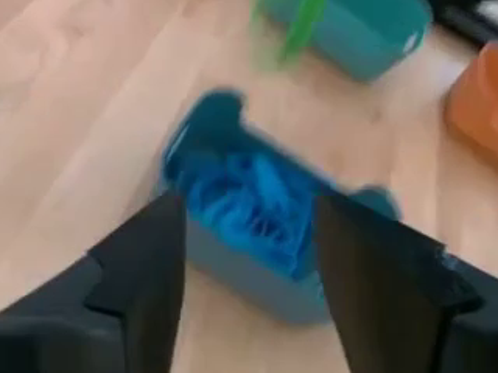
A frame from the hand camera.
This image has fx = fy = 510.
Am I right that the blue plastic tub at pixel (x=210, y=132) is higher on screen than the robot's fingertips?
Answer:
Yes
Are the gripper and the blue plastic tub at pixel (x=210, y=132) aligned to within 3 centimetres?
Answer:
No
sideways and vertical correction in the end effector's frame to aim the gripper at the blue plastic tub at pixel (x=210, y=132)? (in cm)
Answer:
0.6 centimetres to the left; 6.5 centimetres down
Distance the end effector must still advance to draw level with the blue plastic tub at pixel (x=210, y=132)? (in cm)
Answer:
23.3 centimetres
